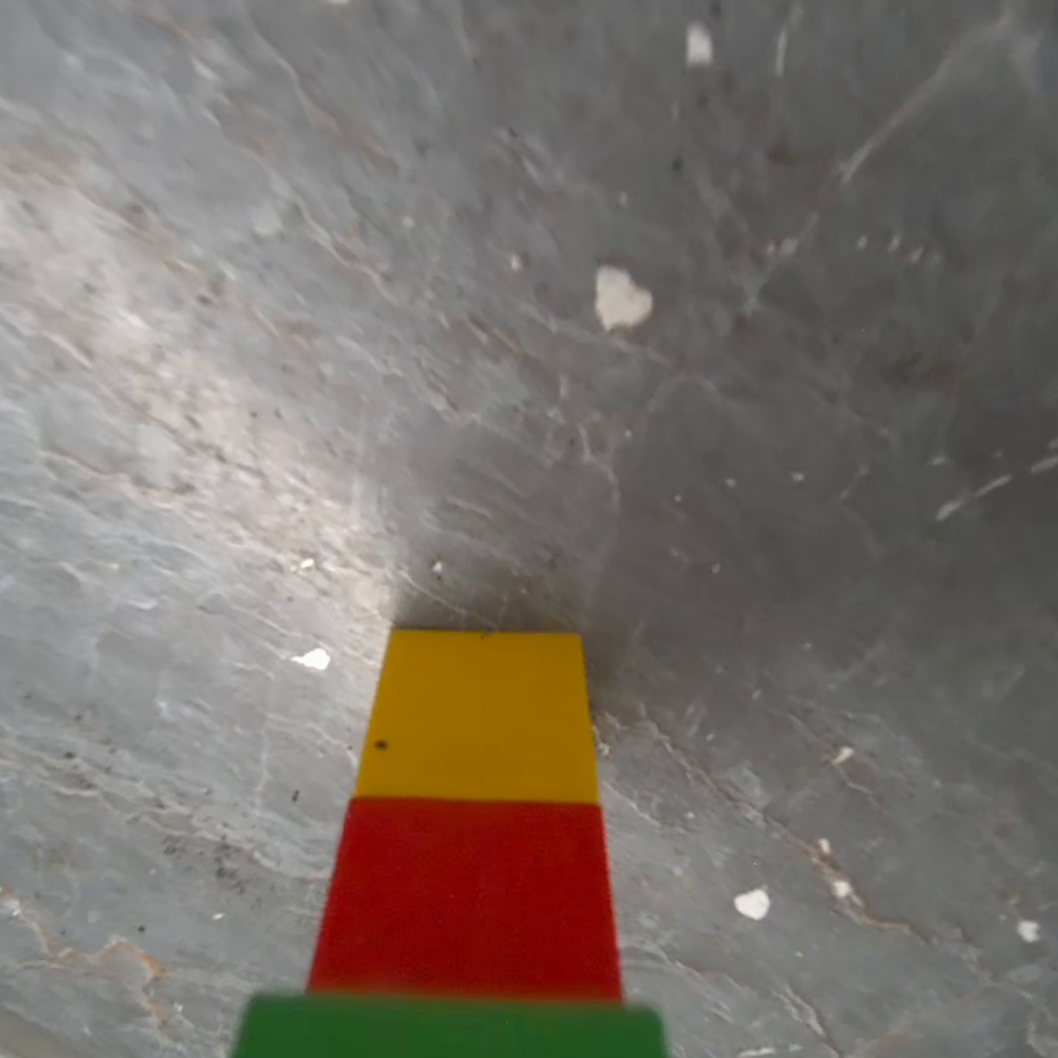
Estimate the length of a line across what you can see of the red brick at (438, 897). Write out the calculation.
Actual size ≈ 3.2 cm
Opposite edges: (329, 893), (612, 904)
Size in the image = √((612 - 329)² + (904 - 893)²) = 283 px
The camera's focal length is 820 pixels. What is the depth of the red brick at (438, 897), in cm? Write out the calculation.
Depth = focal length · actual size / size in the image = 820 · 3.2 / 283 = 9.3 cm
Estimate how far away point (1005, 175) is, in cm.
10.1
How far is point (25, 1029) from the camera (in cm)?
19.6
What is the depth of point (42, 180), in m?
0.106
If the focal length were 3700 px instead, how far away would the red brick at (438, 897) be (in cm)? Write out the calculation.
Depth = focal length · actual size / size in the image = 3700 · 3.2 / 283 = 41.8 cm
